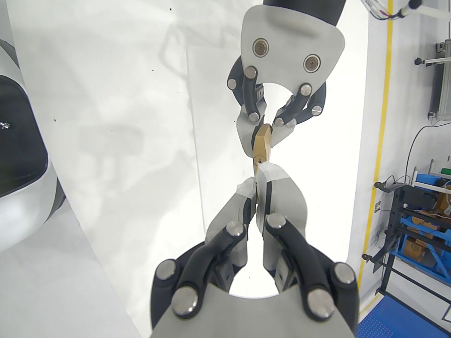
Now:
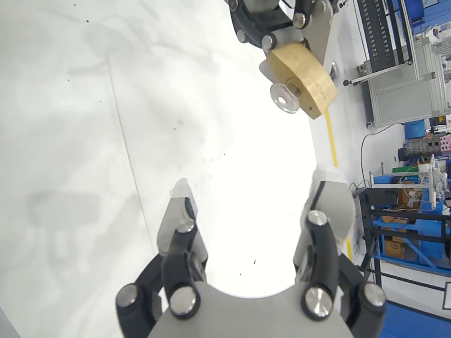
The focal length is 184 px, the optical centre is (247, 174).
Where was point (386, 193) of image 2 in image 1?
[425, 195]
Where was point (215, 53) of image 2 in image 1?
hidden
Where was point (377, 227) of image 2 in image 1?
[403, 225]
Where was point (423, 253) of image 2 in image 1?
[443, 262]
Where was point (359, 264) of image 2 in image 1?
[372, 254]
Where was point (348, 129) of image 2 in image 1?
[405, 116]
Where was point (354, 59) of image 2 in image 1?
[435, 34]
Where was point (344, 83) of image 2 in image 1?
[416, 62]
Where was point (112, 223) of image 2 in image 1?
[177, 194]
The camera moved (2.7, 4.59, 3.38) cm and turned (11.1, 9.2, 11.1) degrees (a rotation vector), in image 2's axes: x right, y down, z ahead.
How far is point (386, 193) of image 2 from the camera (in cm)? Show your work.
In image 1: (425, 195)
Lens distortion: too large to triangulate
Depth by eye ≈ 193.7 cm
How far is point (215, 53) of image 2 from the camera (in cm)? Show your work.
In image 1: hidden, so can't triangulate
Depth by eye ≈ 29.9 cm
